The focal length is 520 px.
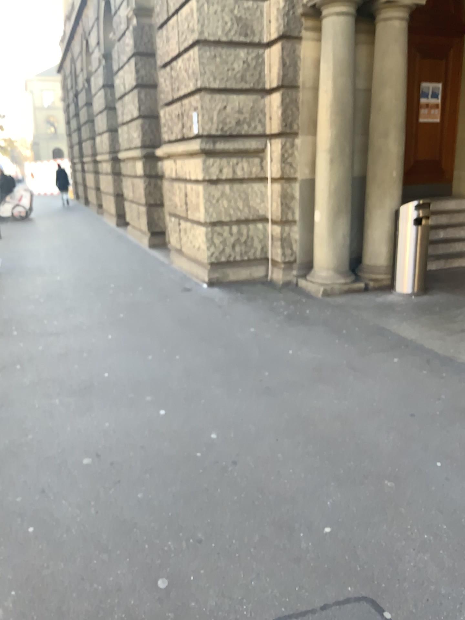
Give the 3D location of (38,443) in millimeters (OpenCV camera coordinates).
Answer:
(-1086, 789, 2936)

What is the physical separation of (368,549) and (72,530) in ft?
4.07

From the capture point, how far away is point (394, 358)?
4.03 meters

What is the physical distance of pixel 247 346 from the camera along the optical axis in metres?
4.37

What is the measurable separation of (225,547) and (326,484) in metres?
0.65

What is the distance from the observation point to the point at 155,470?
267cm

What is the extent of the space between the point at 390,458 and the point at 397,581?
842mm

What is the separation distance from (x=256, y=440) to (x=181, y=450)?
16.8 inches

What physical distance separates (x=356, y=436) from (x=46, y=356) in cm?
258

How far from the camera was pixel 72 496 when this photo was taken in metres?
2.46

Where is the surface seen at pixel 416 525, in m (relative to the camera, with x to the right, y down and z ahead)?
(0.80, 0.96, 2.25)

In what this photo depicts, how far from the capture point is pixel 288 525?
88.5 inches

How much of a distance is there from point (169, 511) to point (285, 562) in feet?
1.91

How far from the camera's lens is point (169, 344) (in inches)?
175

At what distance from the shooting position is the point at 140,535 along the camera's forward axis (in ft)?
7.22

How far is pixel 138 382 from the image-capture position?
3.72 metres

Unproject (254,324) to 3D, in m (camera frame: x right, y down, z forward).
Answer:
(0.21, 0.20, 4.89)

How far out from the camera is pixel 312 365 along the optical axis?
13.0ft
